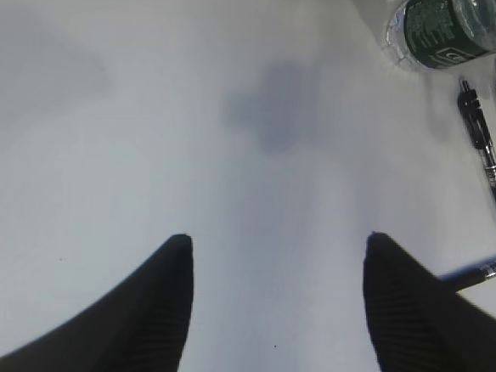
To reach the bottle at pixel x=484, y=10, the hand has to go right.
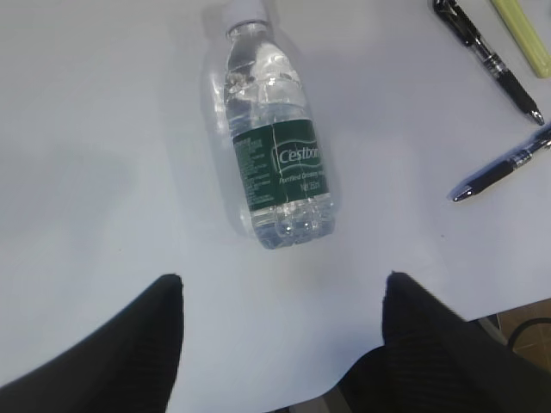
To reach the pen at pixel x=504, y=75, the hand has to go right.
